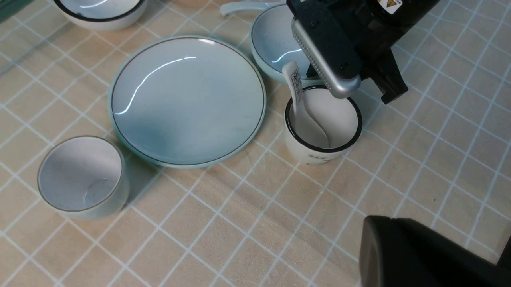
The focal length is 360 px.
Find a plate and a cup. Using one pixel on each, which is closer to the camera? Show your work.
Plate: pixel (187, 99), depth ≈ 43.8 cm
Cup: pixel (82, 179), depth ≈ 36.9 cm
Comparison: 36.9 < 43.8
Closer: cup
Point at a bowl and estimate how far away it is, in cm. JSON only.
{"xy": [102, 15], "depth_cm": 45.6}
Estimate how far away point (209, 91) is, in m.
0.445
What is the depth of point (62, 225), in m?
0.367
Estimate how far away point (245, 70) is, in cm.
44.9
